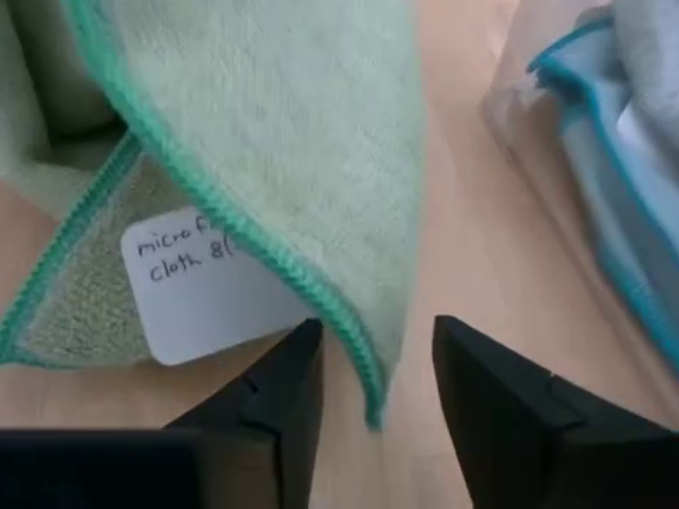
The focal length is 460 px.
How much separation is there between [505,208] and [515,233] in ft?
0.039

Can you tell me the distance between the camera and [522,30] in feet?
0.851

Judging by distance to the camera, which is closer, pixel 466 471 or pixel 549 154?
pixel 466 471

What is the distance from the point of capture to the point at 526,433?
0.064 meters

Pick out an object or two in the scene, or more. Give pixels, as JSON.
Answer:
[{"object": "white label", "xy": [197, 284]}]

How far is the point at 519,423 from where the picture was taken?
66 mm

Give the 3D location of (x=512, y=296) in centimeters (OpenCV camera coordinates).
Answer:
(6.0, 1.4, 15.9)

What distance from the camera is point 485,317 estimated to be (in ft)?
0.501

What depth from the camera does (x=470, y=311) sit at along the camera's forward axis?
0.503 feet

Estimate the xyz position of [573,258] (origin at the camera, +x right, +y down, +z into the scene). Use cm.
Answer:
(8.8, 0.1, 17.4)

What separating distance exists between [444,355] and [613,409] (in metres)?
0.036

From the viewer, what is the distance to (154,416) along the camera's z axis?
0.389ft

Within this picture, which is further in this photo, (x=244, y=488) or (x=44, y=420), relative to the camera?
(x=44, y=420)

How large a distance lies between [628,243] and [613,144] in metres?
0.038

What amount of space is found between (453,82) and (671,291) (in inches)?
5.10

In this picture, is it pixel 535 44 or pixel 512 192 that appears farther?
pixel 535 44

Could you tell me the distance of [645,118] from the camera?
174 millimetres

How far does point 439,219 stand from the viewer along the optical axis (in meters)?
0.172
